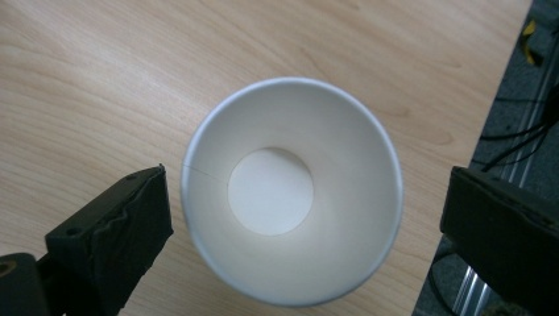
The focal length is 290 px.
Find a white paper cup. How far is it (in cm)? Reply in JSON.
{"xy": [292, 194], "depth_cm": 19.0}
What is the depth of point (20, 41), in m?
0.190
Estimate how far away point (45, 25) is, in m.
0.194
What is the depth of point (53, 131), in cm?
18.7
